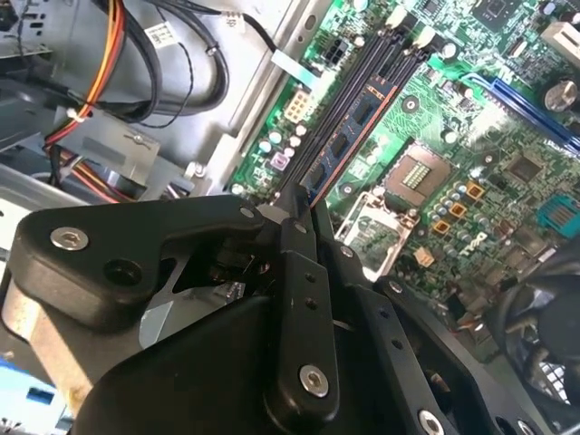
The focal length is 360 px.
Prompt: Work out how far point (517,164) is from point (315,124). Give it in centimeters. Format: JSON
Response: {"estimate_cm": 15.5}

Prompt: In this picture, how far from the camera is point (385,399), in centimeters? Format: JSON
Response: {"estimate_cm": 6.7}

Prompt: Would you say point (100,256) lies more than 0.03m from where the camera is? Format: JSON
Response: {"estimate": true}

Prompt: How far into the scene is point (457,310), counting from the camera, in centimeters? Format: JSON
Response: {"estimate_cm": 31.5}

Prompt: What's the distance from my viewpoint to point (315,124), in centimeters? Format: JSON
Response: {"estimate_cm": 24.7}

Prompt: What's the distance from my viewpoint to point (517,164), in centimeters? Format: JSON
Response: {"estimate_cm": 26.5}

